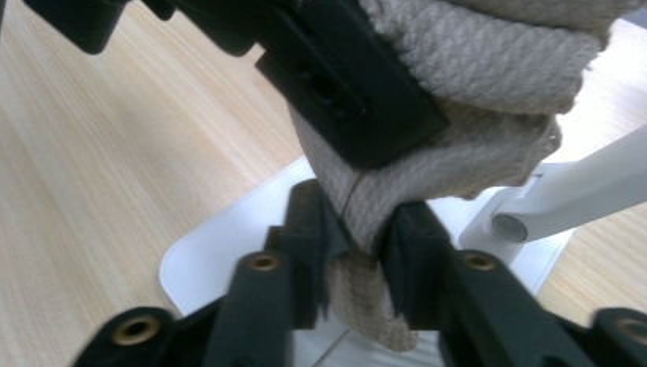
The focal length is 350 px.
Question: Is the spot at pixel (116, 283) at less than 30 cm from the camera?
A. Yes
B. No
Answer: A

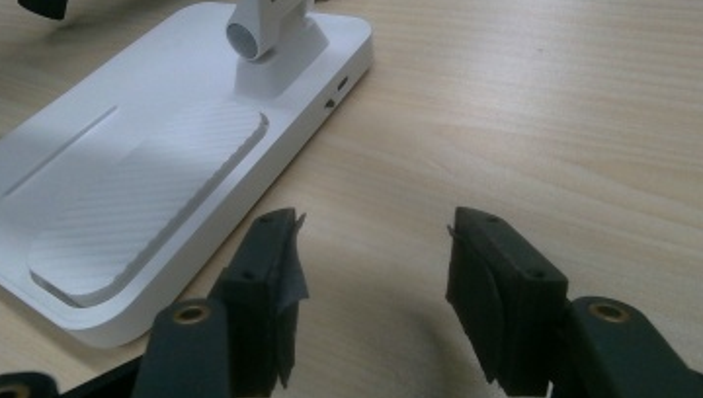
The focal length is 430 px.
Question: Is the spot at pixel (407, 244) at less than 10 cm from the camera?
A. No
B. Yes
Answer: A

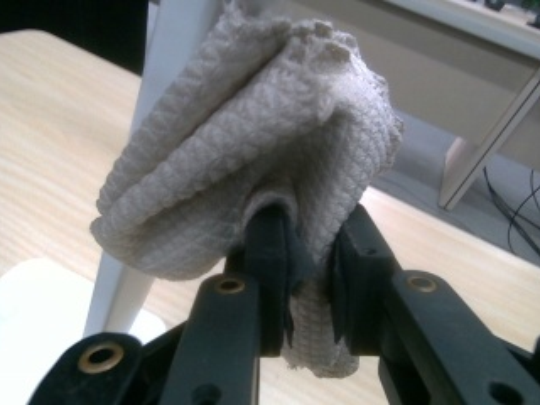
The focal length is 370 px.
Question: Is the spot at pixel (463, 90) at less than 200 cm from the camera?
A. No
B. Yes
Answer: B

